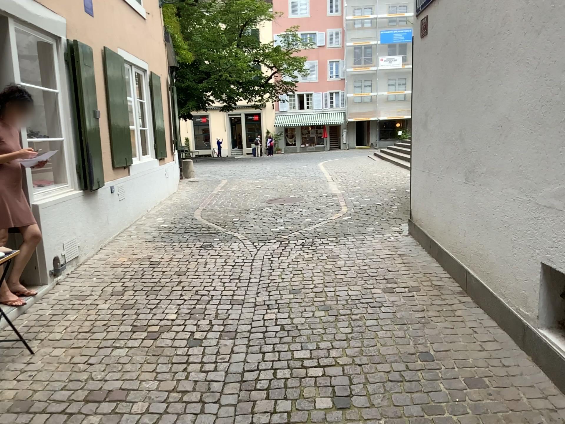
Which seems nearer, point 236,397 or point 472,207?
point 236,397

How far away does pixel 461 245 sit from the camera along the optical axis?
360 cm

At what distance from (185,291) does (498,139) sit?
2702mm

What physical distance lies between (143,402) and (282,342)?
0.95 meters

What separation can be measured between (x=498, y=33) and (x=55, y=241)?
13.0 ft

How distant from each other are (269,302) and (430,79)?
2528mm

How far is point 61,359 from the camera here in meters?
2.90

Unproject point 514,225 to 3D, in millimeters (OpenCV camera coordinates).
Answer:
(1377, 76, 2738)

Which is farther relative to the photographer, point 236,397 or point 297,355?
point 297,355

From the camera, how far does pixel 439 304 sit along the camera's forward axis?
343cm

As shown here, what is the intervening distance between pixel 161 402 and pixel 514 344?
2057mm

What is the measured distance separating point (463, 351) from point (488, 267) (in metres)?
0.65

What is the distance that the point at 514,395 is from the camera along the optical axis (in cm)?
234

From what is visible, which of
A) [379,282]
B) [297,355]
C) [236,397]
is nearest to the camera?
[236,397]

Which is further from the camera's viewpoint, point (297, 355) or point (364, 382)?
point (297, 355)

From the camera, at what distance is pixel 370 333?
121 inches

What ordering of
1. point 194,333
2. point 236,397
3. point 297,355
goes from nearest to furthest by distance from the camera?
1. point 236,397
2. point 297,355
3. point 194,333

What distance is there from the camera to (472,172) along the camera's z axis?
3.32m

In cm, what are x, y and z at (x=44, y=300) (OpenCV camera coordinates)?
(-191, 72, 383)

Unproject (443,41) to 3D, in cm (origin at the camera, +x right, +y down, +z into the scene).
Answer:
(139, -142, 393)

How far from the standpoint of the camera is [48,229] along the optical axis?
4.34 meters

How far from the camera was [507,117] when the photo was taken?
9.13ft

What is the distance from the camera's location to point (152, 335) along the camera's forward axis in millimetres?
3227
